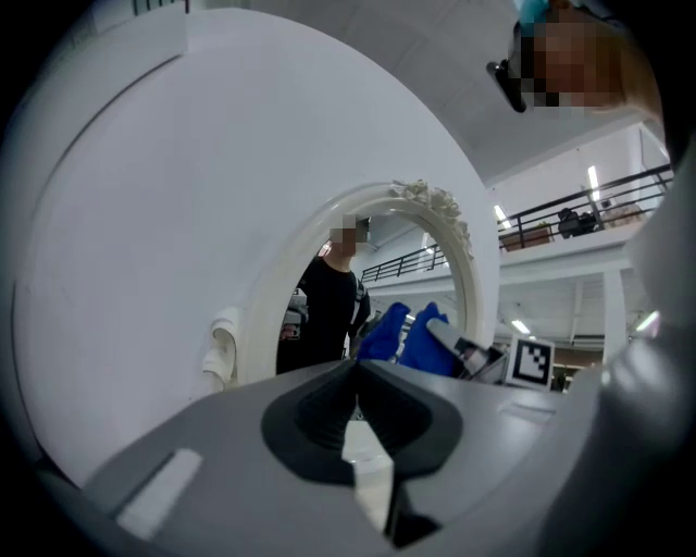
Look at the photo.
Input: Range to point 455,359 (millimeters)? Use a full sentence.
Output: The picture puts point 455,359 at a depth of 201 mm.
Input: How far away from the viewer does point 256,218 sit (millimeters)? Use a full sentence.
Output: Relative to the camera, point 256,218 sits at a depth of 214 mm.
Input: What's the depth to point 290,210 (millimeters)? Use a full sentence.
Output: The distance between the lens and point 290,210 is 234 mm.
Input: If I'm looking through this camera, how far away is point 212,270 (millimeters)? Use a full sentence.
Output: Point 212,270 sits 188 mm from the camera.
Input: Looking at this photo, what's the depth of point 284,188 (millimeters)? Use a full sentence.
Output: The range from the camera to point 284,188 is 233 mm.
